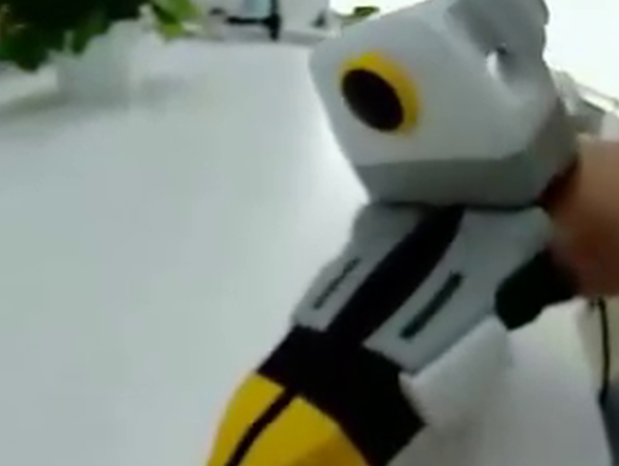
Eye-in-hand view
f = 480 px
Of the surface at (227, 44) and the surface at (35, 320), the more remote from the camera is the surface at (227, 44).
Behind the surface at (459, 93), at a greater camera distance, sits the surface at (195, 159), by 0.322m.
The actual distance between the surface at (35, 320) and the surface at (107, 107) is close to 0.507m.
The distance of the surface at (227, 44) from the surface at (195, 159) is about 1.243m.
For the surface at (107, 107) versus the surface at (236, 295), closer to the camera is the surface at (236, 295).
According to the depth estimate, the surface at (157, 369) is 0.198m from the camera.
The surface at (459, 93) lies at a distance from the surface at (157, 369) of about 0.165m.
